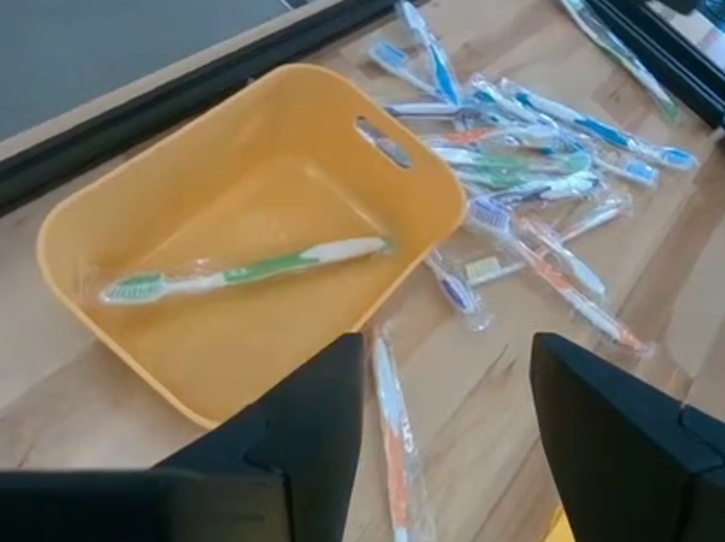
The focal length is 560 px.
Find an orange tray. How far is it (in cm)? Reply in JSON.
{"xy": [267, 183], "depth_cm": 38.6}
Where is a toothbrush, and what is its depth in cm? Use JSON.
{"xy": [145, 288], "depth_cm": 30.0}
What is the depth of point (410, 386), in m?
0.354
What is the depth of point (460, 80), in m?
0.502
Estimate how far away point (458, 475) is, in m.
0.338
